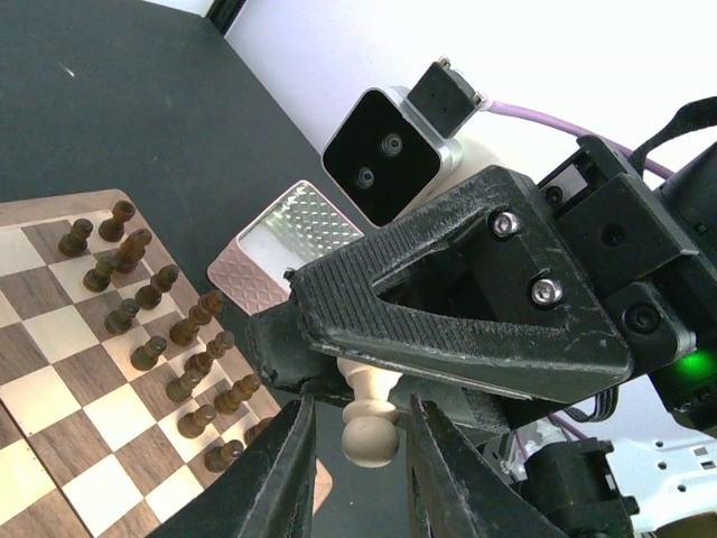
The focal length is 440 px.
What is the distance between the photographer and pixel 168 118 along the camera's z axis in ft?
1.581

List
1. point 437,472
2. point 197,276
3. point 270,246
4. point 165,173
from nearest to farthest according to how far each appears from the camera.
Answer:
point 437,472
point 197,276
point 165,173
point 270,246

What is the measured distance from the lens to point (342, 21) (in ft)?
2.152

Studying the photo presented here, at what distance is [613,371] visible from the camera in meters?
0.095

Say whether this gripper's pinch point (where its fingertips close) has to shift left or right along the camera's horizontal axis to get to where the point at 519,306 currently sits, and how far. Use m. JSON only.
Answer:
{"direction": "right", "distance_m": 0.039}

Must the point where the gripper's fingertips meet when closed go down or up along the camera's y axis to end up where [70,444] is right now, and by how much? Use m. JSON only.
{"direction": "down", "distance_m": 0.058}

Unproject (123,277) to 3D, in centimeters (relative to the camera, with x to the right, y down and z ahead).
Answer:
(-16.6, 0.4, 30.7)

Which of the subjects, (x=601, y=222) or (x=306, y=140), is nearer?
(x=601, y=222)

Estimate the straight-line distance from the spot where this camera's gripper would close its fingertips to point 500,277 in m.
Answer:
0.051

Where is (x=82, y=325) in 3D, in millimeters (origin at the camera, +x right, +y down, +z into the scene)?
(-172, 33, 269)

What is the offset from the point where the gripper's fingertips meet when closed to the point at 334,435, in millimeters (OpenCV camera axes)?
(-23, 111, 290)

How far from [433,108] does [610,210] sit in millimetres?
76

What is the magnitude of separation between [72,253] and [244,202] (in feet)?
0.720

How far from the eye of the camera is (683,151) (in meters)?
0.498

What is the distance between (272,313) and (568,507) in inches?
14.37

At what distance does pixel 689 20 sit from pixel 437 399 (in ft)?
1.993

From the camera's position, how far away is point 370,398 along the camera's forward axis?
86 millimetres

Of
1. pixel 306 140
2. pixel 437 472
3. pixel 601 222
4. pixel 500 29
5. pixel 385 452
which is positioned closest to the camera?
pixel 437 472

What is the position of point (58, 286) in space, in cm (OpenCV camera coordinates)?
(-18.9, 0.9, 27.2)

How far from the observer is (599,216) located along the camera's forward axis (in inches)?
4.44

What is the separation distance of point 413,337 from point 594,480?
0.368 meters

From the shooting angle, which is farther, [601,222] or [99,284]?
[99,284]

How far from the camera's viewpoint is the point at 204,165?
1.564 feet

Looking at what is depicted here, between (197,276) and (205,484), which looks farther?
(197,276)

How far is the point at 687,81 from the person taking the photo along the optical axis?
20.13 inches

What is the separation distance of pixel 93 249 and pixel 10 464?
0.144m

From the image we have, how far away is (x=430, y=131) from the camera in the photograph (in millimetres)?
161
